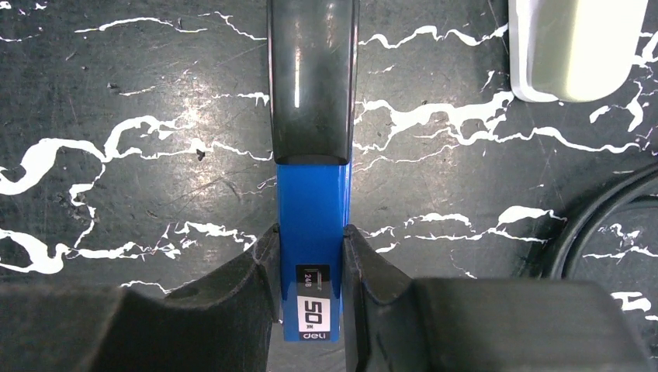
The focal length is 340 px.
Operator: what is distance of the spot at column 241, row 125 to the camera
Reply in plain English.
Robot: I'd estimate 15.5 cm.
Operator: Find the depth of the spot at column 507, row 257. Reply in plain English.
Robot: It's 18.2 cm away.
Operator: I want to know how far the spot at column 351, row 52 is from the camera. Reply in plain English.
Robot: About 11.5 cm from the camera.
